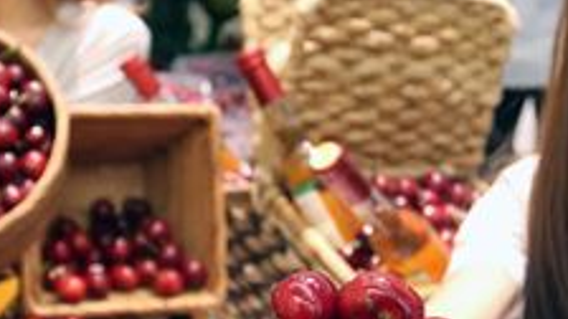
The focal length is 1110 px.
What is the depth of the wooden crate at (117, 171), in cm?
163.3
